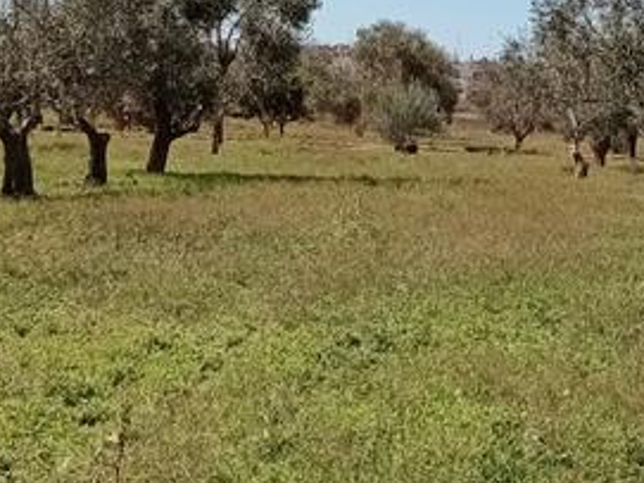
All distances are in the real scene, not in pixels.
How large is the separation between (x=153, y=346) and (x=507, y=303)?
24.0ft

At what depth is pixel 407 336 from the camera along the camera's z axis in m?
19.4

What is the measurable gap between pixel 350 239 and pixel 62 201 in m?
12.0

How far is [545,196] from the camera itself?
160 feet

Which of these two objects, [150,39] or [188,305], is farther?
[150,39]

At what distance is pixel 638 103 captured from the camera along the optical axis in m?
42.6

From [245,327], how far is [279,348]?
1924 millimetres

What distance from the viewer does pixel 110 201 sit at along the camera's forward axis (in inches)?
1566

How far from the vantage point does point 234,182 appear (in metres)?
49.7

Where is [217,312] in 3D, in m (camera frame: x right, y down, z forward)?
(-1.80, 1.22, 21.16)

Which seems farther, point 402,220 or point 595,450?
point 402,220

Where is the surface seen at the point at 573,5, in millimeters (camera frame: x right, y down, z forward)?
(7072, -6600, 33425)

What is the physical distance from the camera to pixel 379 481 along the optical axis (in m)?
12.2

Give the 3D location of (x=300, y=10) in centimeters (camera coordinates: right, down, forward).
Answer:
(-116, -1242, 6470)

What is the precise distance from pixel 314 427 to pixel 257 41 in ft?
168

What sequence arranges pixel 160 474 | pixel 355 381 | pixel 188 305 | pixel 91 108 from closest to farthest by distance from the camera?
1. pixel 160 474
2. pixel 355 381
3. pixel 188 305
4. pixel 91 108

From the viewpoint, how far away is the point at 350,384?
16.2m

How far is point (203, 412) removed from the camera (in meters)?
14.6

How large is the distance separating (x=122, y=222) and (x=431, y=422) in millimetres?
20499

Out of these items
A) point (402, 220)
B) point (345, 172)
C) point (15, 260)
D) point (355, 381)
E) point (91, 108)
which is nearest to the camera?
point (355, 381)

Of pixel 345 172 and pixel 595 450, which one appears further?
pixel 345 172

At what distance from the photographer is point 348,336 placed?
63.0 feet

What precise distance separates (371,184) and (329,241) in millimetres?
20968
